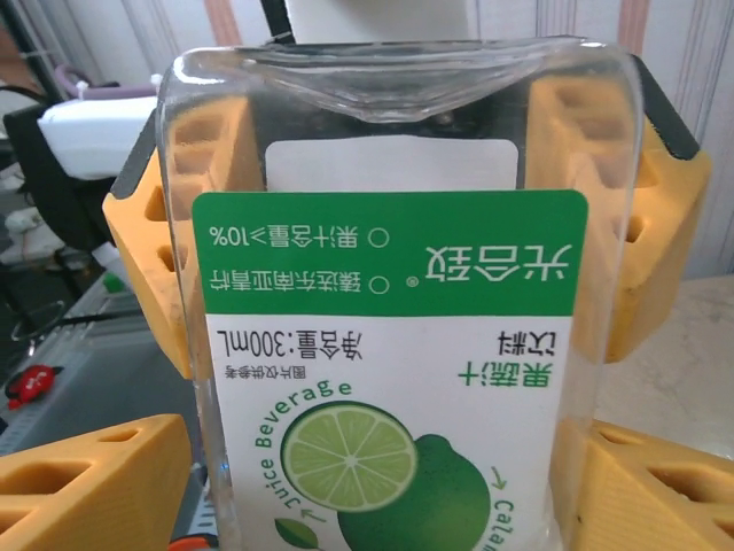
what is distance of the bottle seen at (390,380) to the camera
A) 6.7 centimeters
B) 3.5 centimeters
A)
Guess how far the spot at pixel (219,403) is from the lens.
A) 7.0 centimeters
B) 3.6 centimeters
A)
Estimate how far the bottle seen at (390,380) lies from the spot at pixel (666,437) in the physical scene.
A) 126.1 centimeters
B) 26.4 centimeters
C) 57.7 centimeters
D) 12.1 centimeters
C)
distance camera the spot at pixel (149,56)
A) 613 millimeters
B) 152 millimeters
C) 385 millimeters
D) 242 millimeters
A)
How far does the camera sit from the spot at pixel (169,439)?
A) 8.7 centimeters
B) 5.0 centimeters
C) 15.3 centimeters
A)
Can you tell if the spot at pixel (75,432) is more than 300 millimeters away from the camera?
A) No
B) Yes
B)
